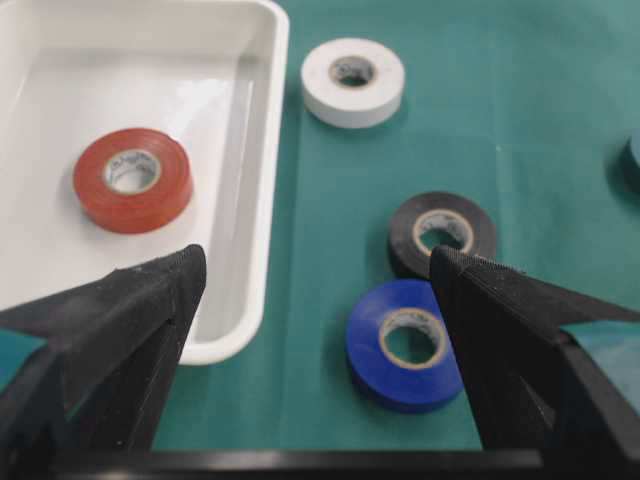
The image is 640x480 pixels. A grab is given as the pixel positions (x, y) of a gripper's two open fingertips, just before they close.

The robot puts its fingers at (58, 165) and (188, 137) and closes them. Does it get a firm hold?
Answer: No

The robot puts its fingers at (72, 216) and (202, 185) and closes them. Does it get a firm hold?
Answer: Yes

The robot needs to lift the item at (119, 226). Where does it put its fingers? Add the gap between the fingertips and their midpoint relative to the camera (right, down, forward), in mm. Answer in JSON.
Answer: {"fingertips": [[69, 208], [201, 167]], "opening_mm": 90, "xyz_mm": [-116, -32, 424]}

